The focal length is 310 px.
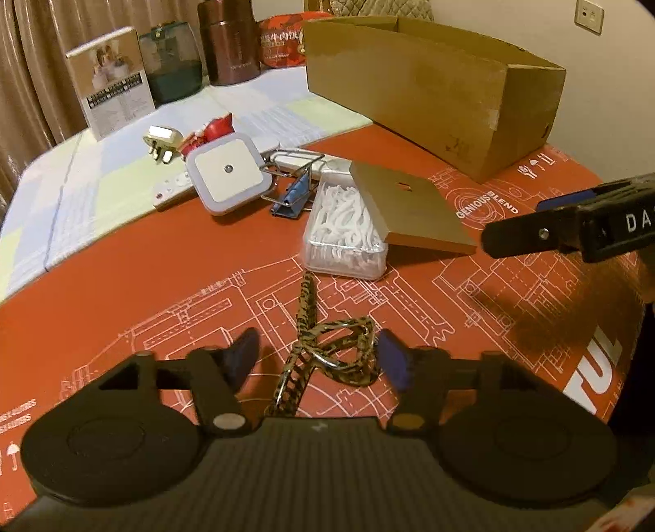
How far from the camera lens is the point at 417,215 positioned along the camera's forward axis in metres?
0.21

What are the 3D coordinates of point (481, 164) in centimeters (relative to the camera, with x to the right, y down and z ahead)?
(16.2, -9.6, 26.3)

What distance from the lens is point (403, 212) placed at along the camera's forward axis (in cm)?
20.5

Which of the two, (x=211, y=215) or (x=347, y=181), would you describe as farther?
(x=211, y=215)

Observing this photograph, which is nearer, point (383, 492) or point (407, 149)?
point (383, 492)

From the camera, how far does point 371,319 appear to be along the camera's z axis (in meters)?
0.19

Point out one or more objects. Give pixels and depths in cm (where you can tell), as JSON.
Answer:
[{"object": "white plug", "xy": [162, 141], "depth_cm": 32.0}, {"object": "gold TP-Link box", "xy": [405, 213], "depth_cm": 20.6}, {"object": "brown canister", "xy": [231, 41], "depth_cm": 45.6}, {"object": "green glass jar", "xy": [174, 68]}, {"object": "white square night light", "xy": [227, 176], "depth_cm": 24.7}, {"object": "red tin", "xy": [283, 41], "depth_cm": 53.4}]

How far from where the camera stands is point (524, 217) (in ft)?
0.40

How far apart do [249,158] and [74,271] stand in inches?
8.15

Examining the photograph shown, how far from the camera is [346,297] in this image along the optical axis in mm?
201

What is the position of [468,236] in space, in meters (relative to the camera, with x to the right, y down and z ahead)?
(0.115, -0.018, 0.216)

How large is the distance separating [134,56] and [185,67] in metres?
0.11

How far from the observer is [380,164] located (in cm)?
30.5

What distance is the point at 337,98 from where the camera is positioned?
1.333ft

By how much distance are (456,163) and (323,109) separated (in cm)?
21.3

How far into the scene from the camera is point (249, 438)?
0.180 feet

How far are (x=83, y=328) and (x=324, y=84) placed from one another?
440 mm
